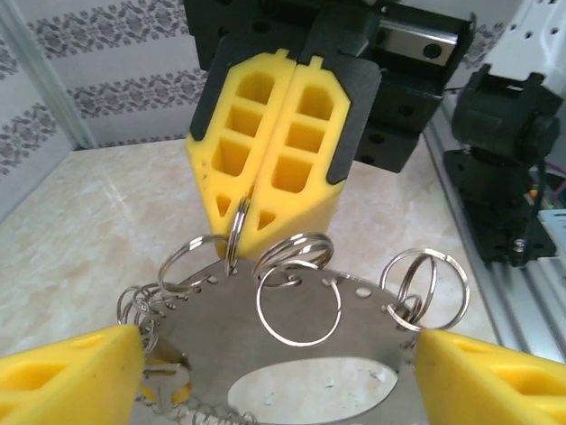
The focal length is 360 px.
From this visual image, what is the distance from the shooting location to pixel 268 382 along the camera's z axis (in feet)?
1.026

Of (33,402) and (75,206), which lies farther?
(75,206)

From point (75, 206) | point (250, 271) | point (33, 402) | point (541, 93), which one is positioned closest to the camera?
point (33, 402)

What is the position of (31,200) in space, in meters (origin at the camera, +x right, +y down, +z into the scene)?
(-0.458, -0.021, 0.631)

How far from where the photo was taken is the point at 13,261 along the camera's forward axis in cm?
50.6

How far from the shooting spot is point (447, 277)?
0.362 meters

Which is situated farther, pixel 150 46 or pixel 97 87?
pixel 97 87

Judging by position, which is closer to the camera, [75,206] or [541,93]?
[541,93]

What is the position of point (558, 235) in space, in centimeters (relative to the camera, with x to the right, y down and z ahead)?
(29.1, 2.5, 37.5)

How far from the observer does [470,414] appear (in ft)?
0.214

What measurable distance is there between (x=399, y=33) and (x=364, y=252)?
309mm

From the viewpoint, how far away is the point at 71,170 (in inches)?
27.23

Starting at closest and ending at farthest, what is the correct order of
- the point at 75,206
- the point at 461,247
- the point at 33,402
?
the point at 33,402
the point at 461,247
the point at 75,206

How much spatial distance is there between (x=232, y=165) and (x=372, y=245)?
12.80 inches

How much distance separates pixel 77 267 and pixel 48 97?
472 millimetres

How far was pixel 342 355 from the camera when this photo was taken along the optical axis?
0.396 ft

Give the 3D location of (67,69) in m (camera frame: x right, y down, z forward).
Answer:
(-0.448, -0.297, 0.722)

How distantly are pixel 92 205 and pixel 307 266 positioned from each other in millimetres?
582

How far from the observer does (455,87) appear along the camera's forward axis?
654 millimetres

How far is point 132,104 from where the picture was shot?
0.759 metres

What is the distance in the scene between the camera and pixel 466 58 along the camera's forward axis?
621 millimetres

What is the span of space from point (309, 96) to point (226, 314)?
74 millimetres

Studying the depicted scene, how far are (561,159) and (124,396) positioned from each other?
0.563 metres
